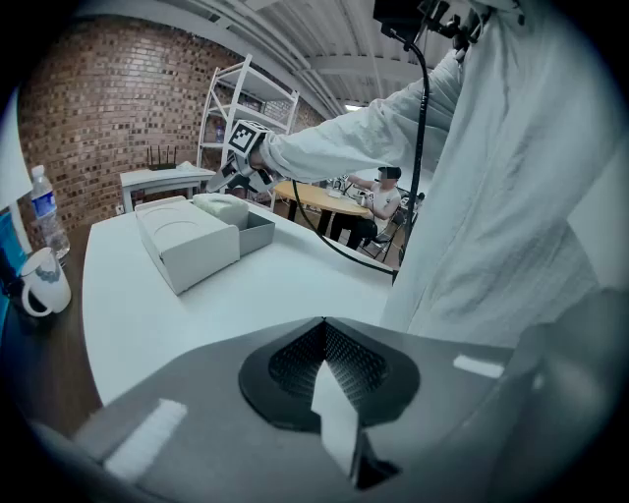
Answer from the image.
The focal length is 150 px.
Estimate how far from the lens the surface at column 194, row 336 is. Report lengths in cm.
~15.0 centimeters
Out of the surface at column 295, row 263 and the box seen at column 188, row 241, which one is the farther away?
The surface at column 295, row 263
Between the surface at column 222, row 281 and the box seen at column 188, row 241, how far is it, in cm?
~9.5 centimeters
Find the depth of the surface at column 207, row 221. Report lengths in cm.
~25.6 centimeters
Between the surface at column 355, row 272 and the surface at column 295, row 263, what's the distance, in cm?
~15.3 centimeters
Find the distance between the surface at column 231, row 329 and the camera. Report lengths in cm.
~18.0 centimeters
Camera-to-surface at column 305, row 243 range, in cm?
~43.4 centimeters
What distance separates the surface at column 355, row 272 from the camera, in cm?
~36.9 centimeters
